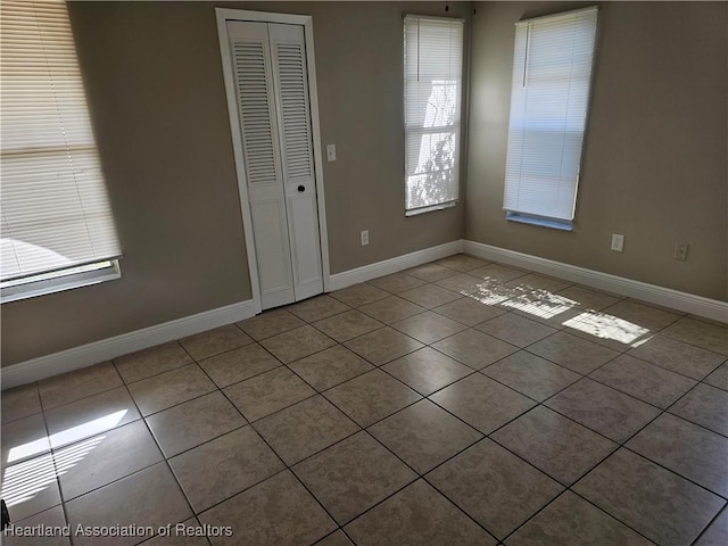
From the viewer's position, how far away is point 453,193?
4.38 metres

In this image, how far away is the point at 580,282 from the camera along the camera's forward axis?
148 inches

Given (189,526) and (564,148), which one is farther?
(564,148)

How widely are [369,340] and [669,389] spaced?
1.68 meters

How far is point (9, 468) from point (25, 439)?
7.8 inches

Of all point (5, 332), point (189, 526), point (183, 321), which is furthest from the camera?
point (183, 321)

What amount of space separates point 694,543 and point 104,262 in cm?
311

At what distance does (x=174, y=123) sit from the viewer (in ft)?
9.11

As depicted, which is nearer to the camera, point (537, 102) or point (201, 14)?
point (201, 14)

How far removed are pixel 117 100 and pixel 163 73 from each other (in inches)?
12.1

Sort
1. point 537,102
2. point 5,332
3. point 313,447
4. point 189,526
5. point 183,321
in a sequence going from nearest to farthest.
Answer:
1. point 189,526
2. point 313,447
3. point 5,332
4. point 183,321
5. point 537,102

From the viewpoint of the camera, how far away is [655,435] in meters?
2.05

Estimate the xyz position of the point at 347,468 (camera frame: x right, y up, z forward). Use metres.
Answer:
(-0.07, -0.83, 1.94)

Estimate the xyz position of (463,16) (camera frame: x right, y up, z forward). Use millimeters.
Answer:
(859, 2214, 3945)

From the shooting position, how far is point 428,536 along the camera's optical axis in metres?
1.62

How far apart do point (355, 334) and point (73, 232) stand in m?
1.78

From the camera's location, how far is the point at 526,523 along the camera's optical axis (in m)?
1.65

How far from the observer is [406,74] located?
3740mm

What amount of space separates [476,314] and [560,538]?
1821 millimetres

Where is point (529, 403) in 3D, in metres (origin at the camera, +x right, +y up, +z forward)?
(0.84, -0.66, 2.31)

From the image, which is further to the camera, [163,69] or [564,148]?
[564,148]

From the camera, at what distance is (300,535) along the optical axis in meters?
1.65

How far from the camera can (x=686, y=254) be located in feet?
10.2
